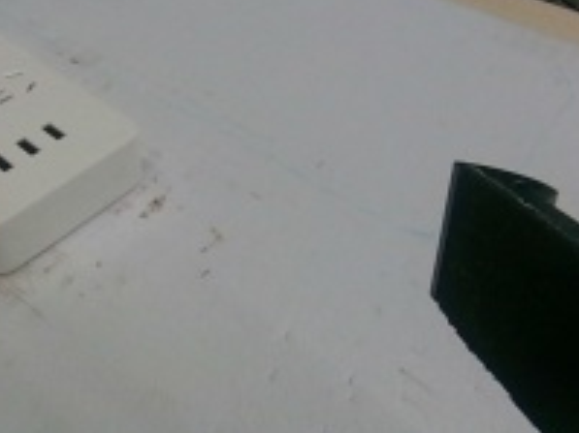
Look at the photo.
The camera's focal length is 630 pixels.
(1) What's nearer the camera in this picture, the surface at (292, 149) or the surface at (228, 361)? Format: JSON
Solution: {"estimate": "surface at (228, 361)"}
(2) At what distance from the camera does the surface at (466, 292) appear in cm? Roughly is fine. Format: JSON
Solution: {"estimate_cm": 11}
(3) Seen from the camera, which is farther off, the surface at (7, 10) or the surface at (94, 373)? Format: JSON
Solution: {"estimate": "surface at (7, 10)"}
